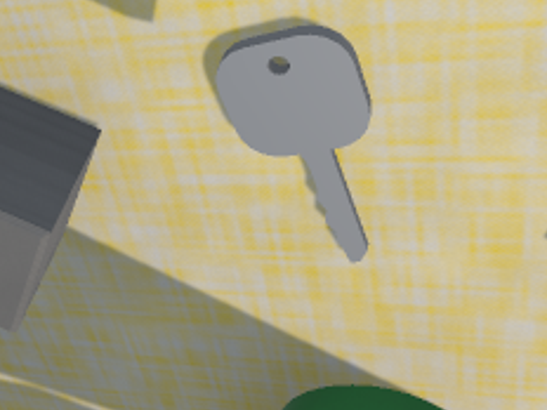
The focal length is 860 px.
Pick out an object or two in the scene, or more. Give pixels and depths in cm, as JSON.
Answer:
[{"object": "key", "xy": [302, 111], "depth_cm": 16.7}]

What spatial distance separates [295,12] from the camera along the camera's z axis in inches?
6.15

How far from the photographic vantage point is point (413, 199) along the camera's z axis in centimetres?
18.1

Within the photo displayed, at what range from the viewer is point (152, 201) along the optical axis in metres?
0.194

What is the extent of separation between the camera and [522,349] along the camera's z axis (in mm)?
206

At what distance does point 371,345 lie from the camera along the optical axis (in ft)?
0.705

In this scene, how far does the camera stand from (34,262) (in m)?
0.163

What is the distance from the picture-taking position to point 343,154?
0.176 meters
